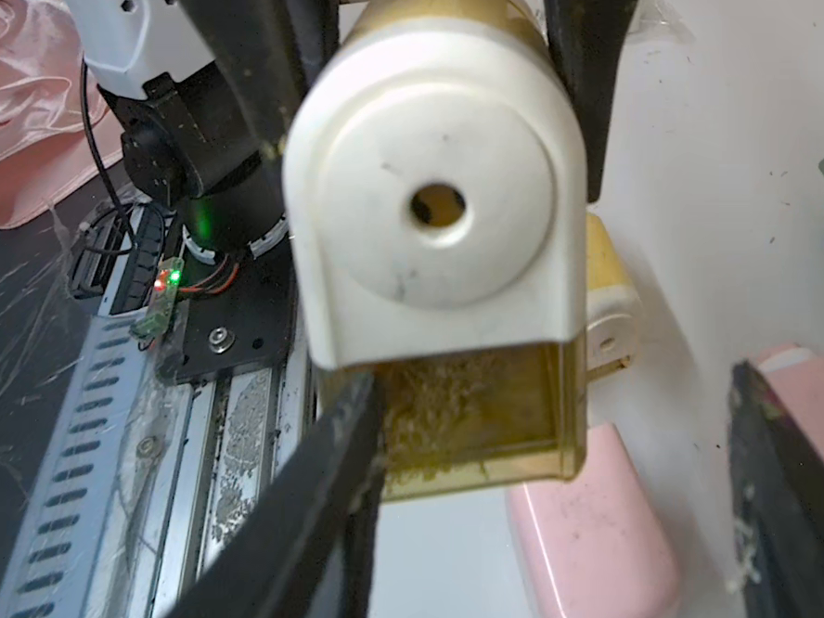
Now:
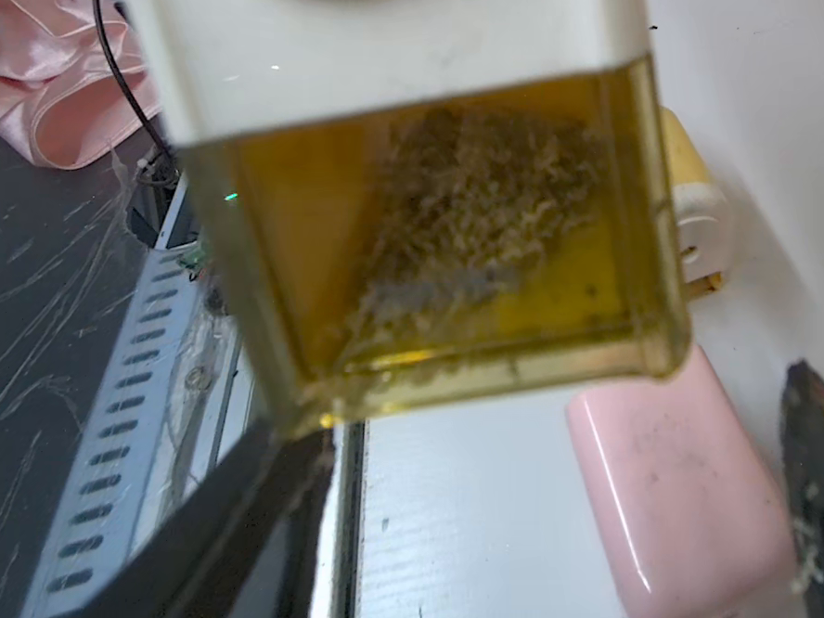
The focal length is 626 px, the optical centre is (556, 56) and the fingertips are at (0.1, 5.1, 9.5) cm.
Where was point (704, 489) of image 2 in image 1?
[614, 543]
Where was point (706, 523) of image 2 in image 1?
[614, 570]
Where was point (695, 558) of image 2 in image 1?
[605, 598]
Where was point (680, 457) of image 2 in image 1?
[596, 518]
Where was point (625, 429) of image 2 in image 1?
[554, 498]
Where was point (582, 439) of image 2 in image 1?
[517, 510]
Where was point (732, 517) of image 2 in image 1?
[634, 565]
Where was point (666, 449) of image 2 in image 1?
[586, 513]
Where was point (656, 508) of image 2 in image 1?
[576, 559]
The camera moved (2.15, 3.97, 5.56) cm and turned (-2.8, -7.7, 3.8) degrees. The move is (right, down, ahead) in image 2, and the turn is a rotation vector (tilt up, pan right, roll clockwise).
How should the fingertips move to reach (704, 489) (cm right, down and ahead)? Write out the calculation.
Same point in image 1: (614, 543)
Lens distortion: small, but non-square pixels can throw off triangulation
Depth ≈ 18.1 cm
Right of the camera ≈ 4.3 cm
Down from the camera ≈ 11.7 cm
From the fingertips = (right, down, depth) - fingertips = (4.3, 11.7, 18.1) - (0.1, 5.1, 9.5) = (4.2, 6.6, 8.6) cm
Would the fingertips close on that exact spot? no
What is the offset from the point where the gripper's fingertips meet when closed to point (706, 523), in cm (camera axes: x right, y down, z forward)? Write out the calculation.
Same point in image 1: (614, 570)
Lens distortion: small
Corrected for the turn = (614, 570) rotated by (2.8, 7.7, -3.8) degrees = (729, 525)
Shift in x = 729 - 706 = 23 px
Pixels from centre = 729 - 556 = 173 px
Depth = (focal length * move right - pixels from centre * move ahead) / shift = (626 * 2.15 - 173 * 5.56) / 23 = (1345.9 - 961.88) / 23 = 384.02 / 23 = 16.7 cm
Right of the camera ≈ 4.0 cm
Down from the camera ≈ 11.7 cm
From the fingertips = (right, down, depth) - fingertips = (4.0, 11.7, 16.7) - (0.1, 5.1, 9.5) = (3.9, 6.6, 7.2) cm
Would the fingertips close on that exact spot? no
